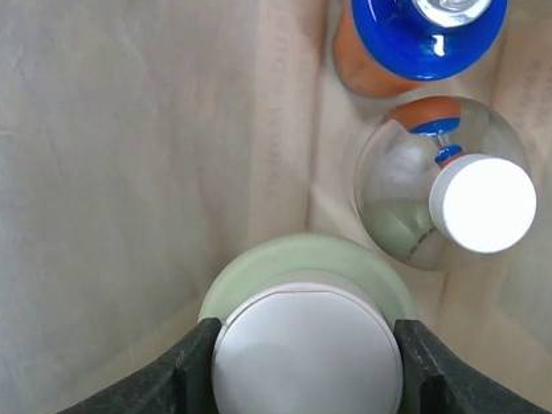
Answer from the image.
- the white cap located at column 483, row 201 width estimate: 33 mm
